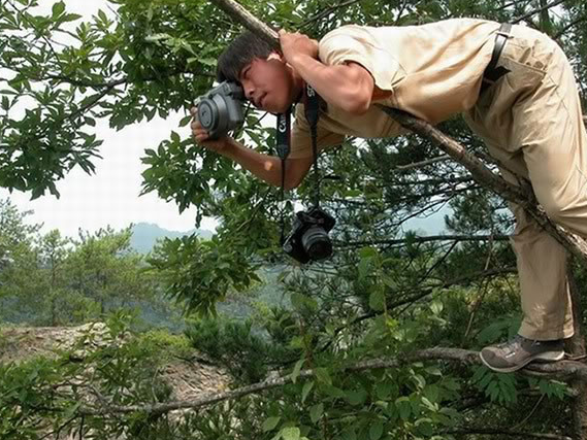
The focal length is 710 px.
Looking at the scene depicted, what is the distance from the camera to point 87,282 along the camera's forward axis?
24094 millimetres

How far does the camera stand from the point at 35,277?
24.0m

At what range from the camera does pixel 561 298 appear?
6.55ft

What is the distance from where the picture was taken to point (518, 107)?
1.84 meters

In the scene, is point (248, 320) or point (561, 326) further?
point (248, 320)

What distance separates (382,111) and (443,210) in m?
3.43

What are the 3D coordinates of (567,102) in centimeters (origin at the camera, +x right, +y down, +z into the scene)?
(71, -30, 181)

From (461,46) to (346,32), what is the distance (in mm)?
304

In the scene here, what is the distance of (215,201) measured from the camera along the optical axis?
376cm

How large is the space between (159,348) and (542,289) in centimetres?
246

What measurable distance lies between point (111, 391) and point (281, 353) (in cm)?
173

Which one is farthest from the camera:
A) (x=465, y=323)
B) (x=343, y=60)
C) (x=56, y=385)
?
(x=465, y=323)

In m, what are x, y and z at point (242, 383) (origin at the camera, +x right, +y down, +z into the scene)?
(-0.33, 1.07, 4.69)

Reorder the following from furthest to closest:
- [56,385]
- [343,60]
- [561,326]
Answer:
[56,385] → [561,326] → [343,60]

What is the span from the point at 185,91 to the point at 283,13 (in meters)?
0.56

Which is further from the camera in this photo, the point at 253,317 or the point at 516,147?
the point at 253,317

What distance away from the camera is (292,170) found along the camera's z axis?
241 centimetres

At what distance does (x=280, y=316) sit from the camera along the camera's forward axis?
2533 millimetres

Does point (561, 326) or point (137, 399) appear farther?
point (137, 399)

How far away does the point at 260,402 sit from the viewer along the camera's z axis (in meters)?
3.26

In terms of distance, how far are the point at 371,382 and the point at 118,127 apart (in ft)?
5.29

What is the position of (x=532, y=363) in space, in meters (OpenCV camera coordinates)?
(0.68, 0.41, 2.01)

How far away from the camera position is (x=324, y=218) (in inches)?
83.1
